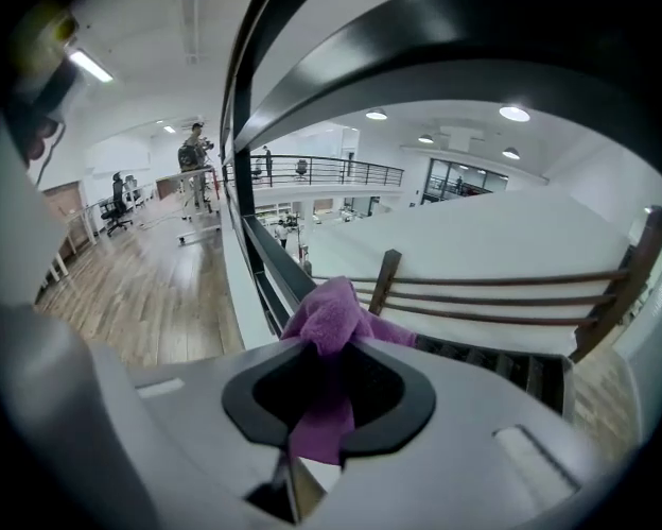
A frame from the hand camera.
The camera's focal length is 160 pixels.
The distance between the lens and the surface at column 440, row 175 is 19.1 ft.
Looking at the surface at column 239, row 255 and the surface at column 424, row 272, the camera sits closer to the surface at column 239, row 255.
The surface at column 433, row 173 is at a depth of 19.9 ft.
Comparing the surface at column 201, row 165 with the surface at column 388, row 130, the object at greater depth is the surface at column 388, row 130.
